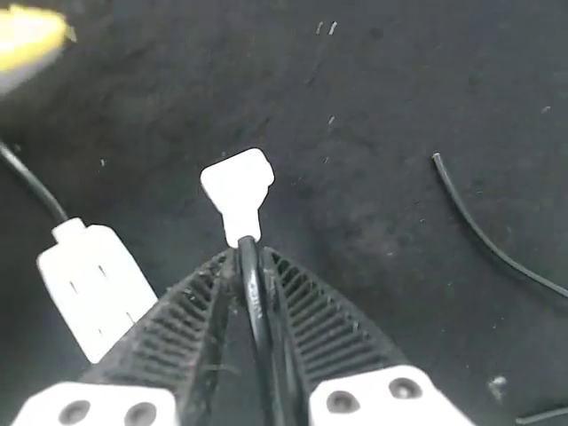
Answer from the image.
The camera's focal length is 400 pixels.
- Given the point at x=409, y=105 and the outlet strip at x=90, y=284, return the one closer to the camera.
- the outlet strip at x=90, y=284
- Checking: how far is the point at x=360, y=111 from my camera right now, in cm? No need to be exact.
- 20 centimeters
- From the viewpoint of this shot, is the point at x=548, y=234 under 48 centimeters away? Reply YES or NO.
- YES
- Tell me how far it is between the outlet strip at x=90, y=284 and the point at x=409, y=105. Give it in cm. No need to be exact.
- 17 centimeters
